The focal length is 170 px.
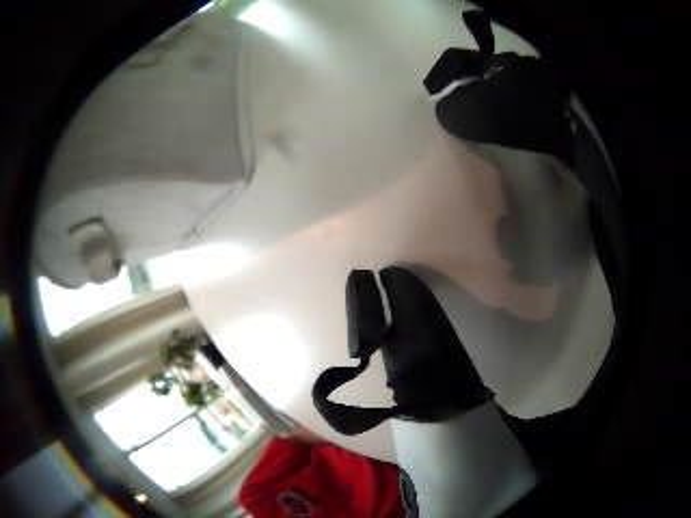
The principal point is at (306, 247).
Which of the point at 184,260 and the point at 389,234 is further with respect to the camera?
the point at 184,260

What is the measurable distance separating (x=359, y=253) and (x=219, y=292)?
0.11 m

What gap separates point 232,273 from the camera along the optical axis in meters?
0.10

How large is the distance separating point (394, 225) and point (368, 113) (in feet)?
0.13

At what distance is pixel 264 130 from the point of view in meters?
0.07

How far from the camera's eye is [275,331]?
94 mm

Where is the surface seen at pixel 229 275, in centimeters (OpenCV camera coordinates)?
(-5.2, 1.8, 10.6)

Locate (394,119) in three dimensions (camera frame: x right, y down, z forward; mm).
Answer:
(27, -41, 40)

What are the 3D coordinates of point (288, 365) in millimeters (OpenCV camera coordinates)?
(-13, 79, 97)

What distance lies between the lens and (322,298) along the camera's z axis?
0.07 m

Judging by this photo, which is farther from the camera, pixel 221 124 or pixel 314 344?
pixel 314 344

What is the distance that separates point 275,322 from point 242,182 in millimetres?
77

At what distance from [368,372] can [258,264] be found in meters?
0.08

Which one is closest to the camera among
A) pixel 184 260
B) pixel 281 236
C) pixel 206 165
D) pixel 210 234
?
pixel 206 165

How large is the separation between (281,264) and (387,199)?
0.174 feet

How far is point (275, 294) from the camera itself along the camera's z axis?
0.281 ft

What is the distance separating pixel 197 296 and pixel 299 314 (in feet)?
0.45

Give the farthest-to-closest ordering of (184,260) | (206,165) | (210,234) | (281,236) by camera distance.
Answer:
(184,260) > (210,234) > (281,236) > (206,165)

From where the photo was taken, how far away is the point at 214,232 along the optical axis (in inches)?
3.98

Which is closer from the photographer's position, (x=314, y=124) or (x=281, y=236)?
(x=314, y=124)

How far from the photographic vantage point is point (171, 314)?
4.651ft

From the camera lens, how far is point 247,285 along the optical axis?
0.10m

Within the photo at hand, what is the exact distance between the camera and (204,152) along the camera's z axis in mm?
45
